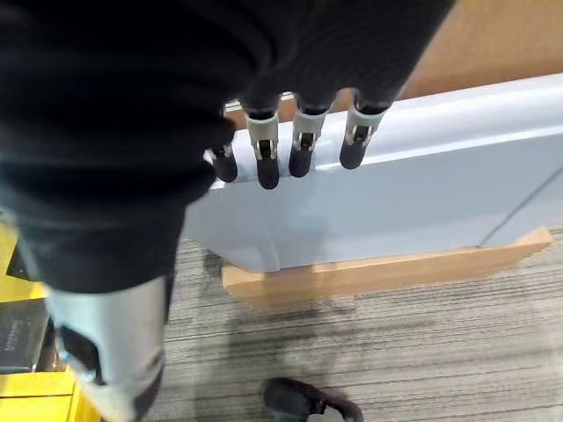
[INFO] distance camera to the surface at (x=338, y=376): 518 mm
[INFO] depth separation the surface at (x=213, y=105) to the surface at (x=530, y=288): 475 mm
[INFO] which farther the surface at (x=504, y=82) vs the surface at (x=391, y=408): the surface at (x=391, y=408)
